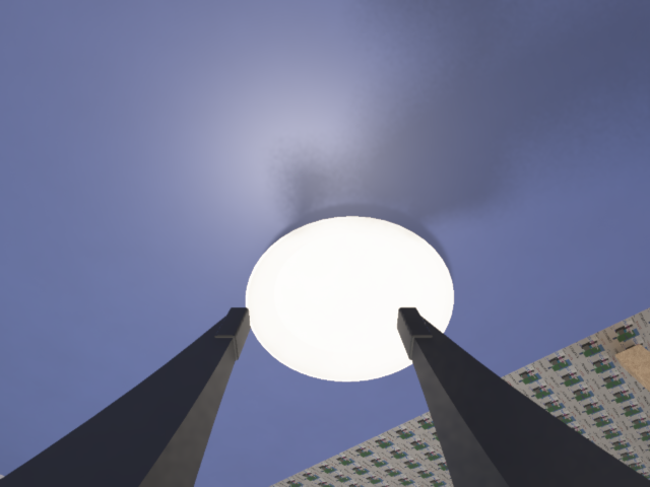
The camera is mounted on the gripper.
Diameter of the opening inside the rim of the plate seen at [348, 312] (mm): 165
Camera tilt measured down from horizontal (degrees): 63
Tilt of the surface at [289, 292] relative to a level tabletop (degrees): 0
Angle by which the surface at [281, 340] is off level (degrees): 38
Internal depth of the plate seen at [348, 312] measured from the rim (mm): 16
